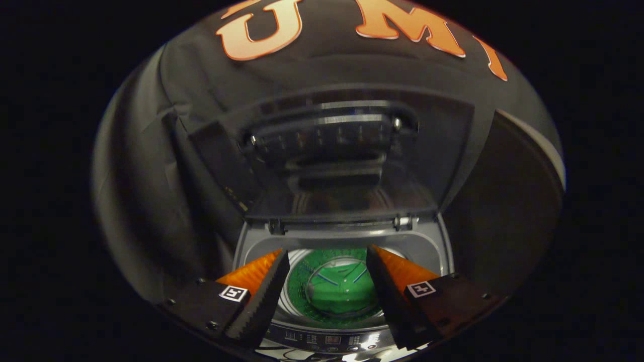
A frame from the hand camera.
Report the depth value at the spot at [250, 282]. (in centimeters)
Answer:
The depth is 8.7 centimeters.
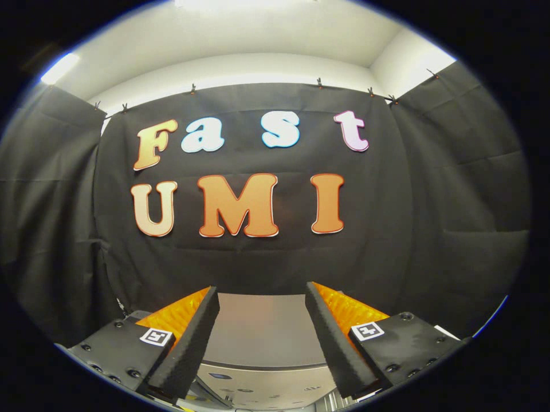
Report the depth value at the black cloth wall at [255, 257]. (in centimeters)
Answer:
The depth is 75.8 centimeters.
